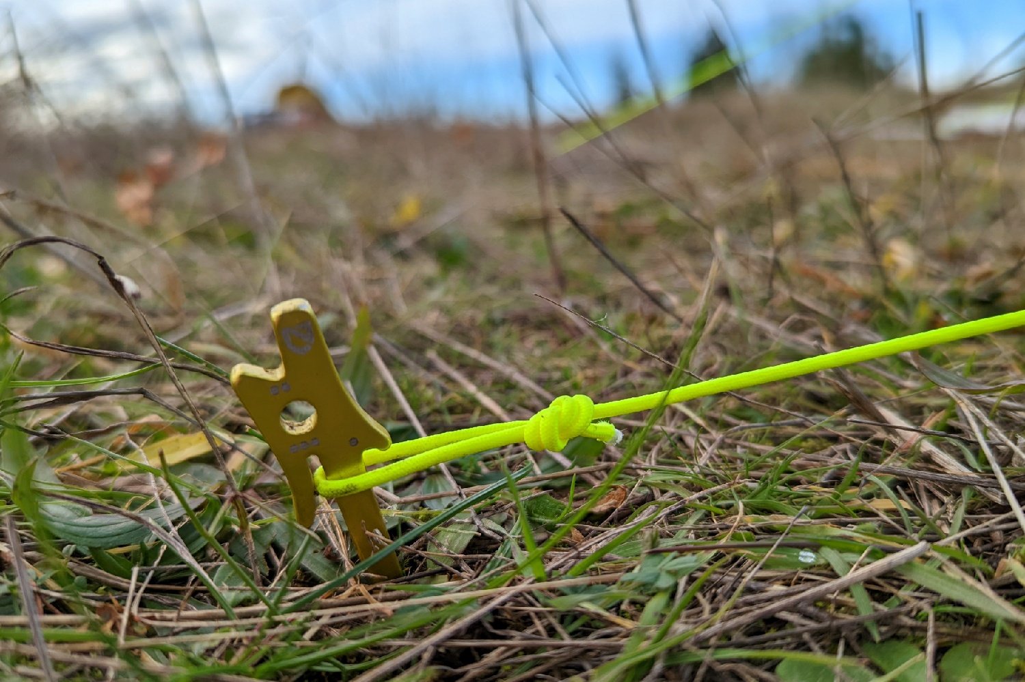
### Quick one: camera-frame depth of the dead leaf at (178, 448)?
approximately 27.4 cm

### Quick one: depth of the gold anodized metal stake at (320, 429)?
approximately 21.5 cm

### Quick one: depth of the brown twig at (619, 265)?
approximately 30.1 cm

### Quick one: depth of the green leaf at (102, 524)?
approximately 23.0 cm

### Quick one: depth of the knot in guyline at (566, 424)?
approximately 22.3 cm

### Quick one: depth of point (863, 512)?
approximately 23.9 cm

